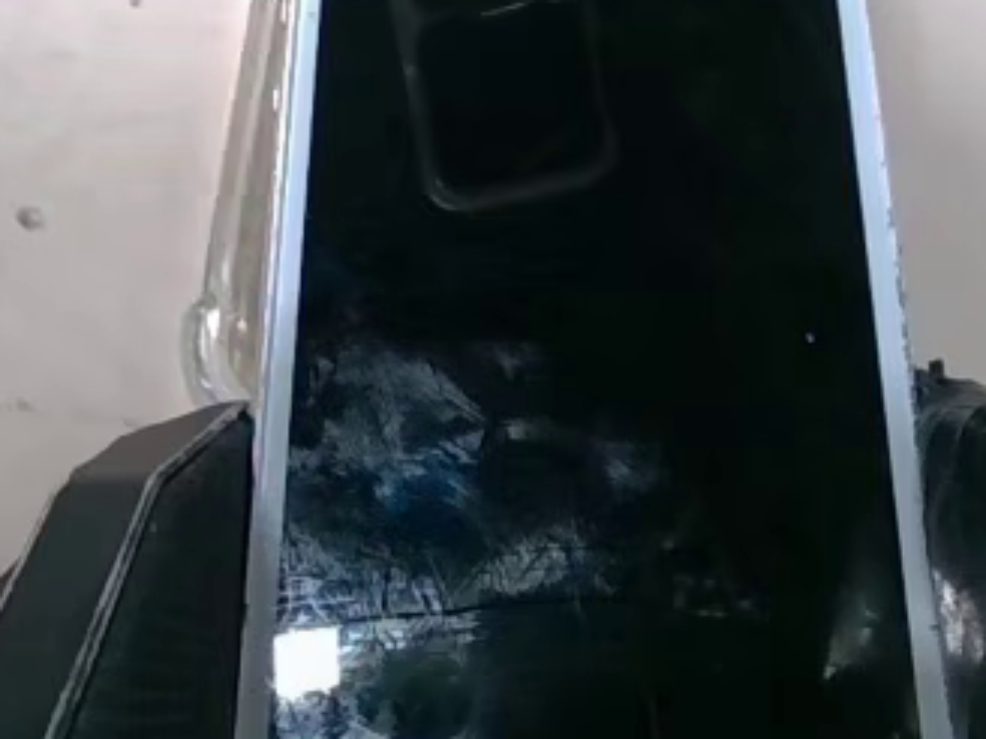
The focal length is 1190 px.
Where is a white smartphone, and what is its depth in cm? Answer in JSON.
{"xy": [587, 374], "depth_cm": 9.5}
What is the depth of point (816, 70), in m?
0.105
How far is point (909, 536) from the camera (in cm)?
8.9
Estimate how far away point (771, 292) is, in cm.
9.7
